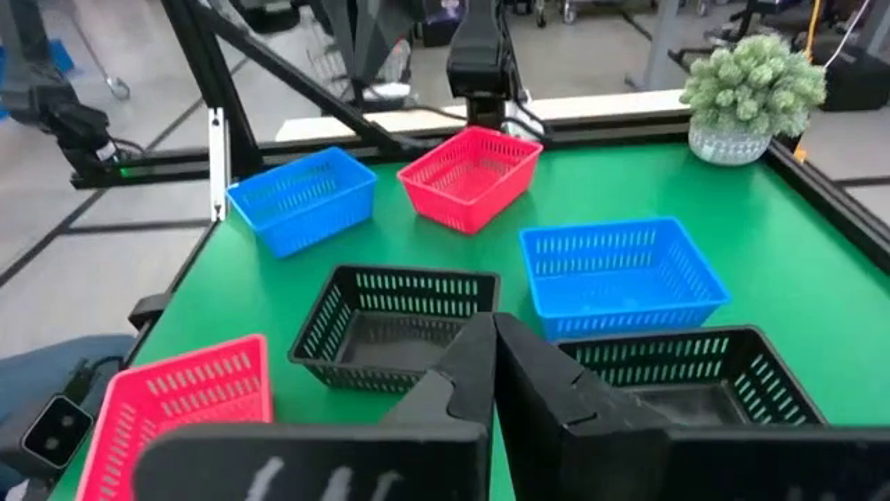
The black basket near column 391, row 313 lies roughly 12.9 in from the fingertips.
Laterally, the blue basket near column 622, row 279 lies away from the gripper tips by 6.2 in right.
From where the picture was taken, the blue basket near column 622, row 279 is about 17.1 in away.
